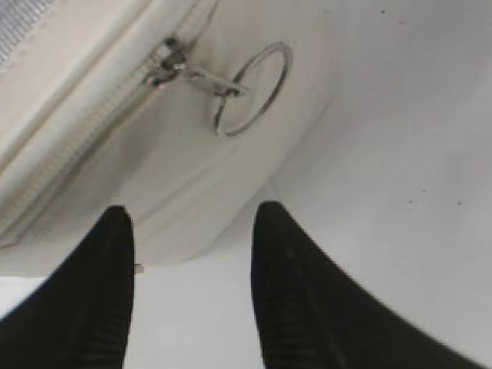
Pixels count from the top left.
**Question:** Approach-axis distance from fingertips to the bag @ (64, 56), please. No need to be exact. Reply in plain English.
**Answer:** In the pointing direction, the distance still to close between the jaws and the bag is 9 mm.

**Question:** From the wrist camera, does the bag show up left or right of the gripper? Reply in plain English.
**Answer:** The lateral correction needed for the bag is to the left.

**Question:** in my own camera frame should I move up or down so I'm pointing straight at the bag
Reply in plain English.
**Answer:** In this camera frame, the fingers aim at the bag once they move up.

